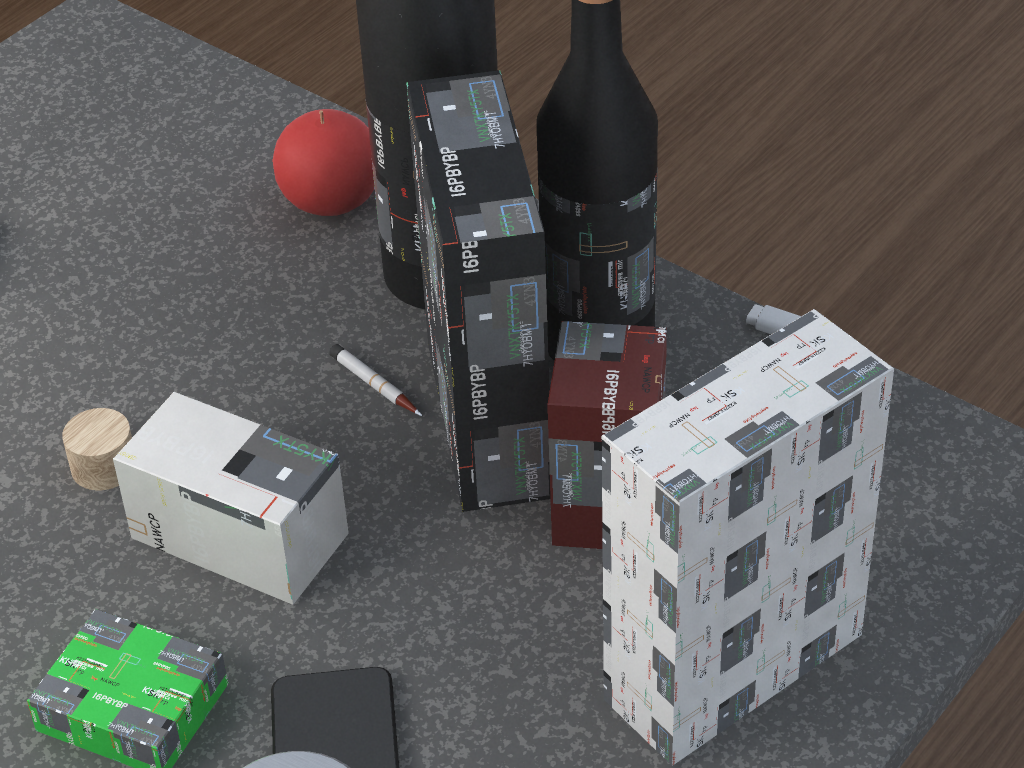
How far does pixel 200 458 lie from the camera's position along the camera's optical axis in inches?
52.37

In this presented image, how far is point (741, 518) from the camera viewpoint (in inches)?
44.85

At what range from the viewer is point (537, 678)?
129.5cm

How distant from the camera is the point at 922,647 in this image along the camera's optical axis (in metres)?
1.302

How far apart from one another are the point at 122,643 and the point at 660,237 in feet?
5.062

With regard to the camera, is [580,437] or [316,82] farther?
[316,82]

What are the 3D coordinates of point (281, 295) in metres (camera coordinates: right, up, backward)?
(-0.162, 0.062, -1.544)

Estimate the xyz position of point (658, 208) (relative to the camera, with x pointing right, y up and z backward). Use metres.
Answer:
(0.185, 0.222, -2.774)

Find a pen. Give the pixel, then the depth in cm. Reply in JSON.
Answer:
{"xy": [371, 378], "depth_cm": 146.9}

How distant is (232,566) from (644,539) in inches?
12.49

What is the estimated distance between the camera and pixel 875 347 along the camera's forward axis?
258.0 cm

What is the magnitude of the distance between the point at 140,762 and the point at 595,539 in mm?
309

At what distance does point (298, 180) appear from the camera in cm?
156.0

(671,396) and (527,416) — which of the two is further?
(527,416)

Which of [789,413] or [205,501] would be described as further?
[205,501]

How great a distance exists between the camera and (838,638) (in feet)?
4.237

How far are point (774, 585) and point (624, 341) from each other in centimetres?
19.2

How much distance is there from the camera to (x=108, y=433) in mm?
1407
